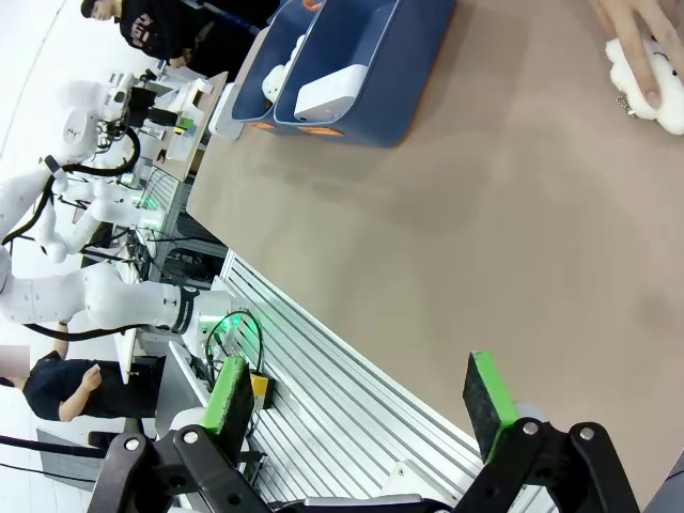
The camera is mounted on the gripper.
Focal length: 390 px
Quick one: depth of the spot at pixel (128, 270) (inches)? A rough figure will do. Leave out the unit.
90
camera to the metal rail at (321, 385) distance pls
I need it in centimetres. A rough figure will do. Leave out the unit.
70
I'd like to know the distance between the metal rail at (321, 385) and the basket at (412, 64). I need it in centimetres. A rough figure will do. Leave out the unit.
56
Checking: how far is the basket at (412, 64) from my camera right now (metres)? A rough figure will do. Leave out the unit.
0.42
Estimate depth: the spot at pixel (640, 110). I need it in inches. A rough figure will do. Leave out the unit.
9
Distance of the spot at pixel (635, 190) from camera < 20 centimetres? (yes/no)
No
